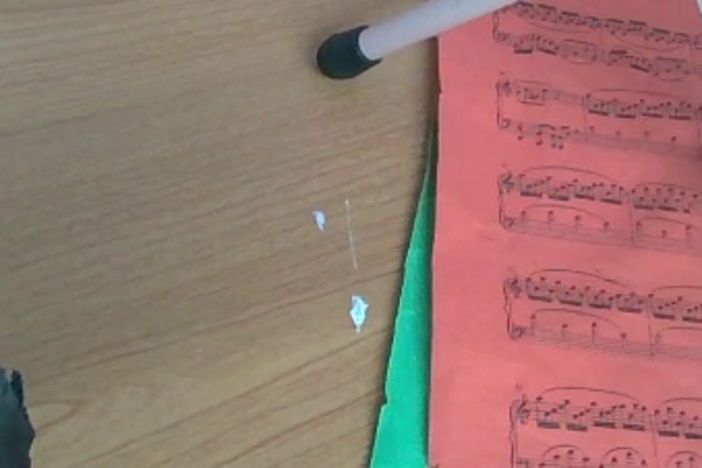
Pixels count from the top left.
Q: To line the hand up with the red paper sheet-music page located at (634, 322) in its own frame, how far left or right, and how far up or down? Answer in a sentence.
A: The sideways and vertical offset from the gripper's axis to the red paper sheet-music page located at (634, 322) is 0.091 metres to the right and 0.134 metres down.
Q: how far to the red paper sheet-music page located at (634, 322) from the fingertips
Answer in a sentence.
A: The red paper sheet-music page located at (634, 322) is located 0.246 metres from the end effector's fingertips.
